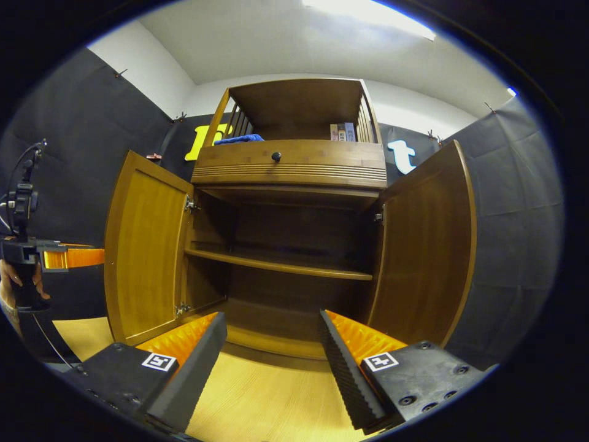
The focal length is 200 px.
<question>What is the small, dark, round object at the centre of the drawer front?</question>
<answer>A drawer knob</answer>
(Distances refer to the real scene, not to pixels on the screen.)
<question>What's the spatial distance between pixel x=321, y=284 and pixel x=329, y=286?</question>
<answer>0.036 m</answer>
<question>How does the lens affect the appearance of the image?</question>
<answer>The image shows strong wide-angle distortion, with dark, rounded edges around the view.</answer>
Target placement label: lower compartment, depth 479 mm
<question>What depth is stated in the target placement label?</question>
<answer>The stated depth is 479 mm.</answer>
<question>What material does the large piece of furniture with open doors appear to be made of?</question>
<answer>Brown wood</answer>
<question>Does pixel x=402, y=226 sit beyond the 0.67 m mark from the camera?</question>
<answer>no</answer>
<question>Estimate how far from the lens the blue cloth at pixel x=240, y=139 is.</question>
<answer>0.593 m</answer>
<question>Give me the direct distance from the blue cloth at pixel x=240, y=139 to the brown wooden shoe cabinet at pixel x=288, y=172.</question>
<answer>0.254 m</answer>
